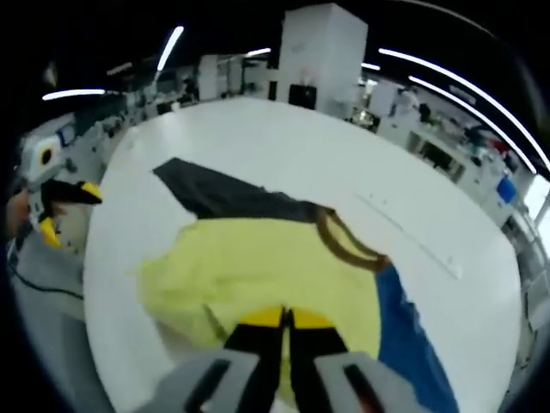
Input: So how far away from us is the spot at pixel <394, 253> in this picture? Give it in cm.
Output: 26.0
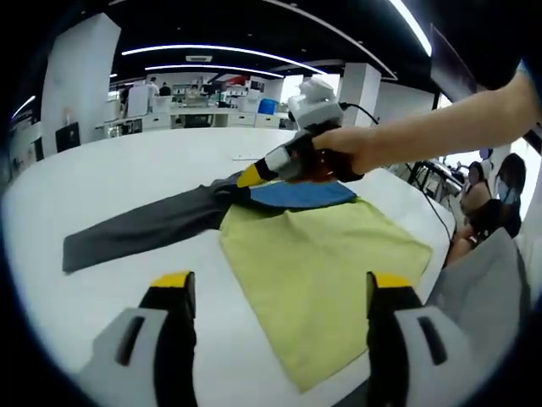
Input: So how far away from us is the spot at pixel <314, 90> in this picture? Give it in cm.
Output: 21.3
